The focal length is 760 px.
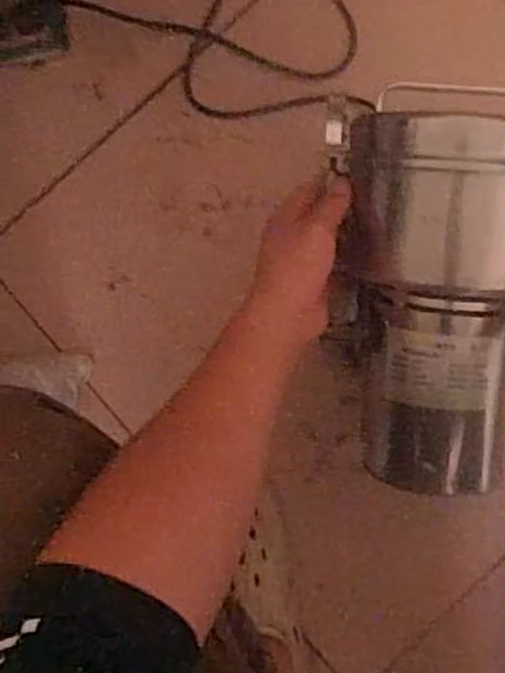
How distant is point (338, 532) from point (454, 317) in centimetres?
30.7

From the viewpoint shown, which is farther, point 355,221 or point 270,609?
point 270,609

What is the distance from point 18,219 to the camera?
0.849 meters

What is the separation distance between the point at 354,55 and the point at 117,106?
0.266 meters

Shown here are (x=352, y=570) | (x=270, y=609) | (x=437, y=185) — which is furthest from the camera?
(x=352, y=570)

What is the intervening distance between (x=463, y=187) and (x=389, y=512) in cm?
38.4

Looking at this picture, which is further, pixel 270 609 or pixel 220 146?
pixel 220 146

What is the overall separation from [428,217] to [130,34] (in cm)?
45.1

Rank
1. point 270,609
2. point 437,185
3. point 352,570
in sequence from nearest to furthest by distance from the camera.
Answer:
point 437,185, point 270,609, point 352,570

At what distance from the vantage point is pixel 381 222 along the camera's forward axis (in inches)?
21.82

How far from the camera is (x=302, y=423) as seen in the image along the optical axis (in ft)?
2.531

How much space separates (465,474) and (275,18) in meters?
0.515

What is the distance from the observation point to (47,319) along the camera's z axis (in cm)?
82.1

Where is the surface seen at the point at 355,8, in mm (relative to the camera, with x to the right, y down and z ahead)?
(112, -357, 788)

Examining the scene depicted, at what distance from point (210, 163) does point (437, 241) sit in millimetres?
340

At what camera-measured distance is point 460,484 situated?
1.954 ft

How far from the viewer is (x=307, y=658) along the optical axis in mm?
775

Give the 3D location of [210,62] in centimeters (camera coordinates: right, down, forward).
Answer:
(-4.5, -29.6, 80.2)

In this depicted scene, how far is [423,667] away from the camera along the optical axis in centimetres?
76.8

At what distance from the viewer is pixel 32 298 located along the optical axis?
32.87 inches

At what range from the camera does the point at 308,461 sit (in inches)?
30.50

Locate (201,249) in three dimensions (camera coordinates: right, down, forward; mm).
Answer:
(-53, -94, 811)

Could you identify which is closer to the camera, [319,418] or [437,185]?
[437,185]
